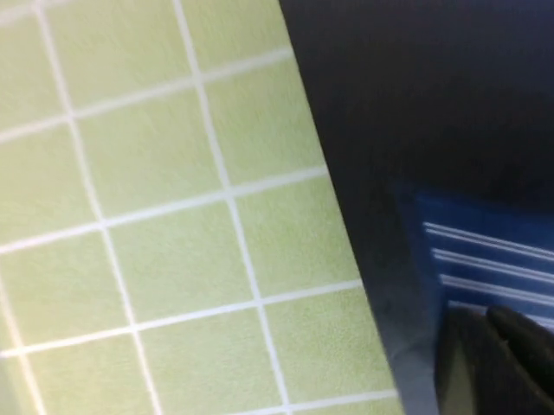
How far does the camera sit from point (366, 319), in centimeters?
19.6
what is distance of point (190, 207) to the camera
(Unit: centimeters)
20.7
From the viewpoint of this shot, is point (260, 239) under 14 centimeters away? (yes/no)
No.
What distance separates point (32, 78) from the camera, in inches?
8.5
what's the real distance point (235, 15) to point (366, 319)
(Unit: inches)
4.8
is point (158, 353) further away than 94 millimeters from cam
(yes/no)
Yes.
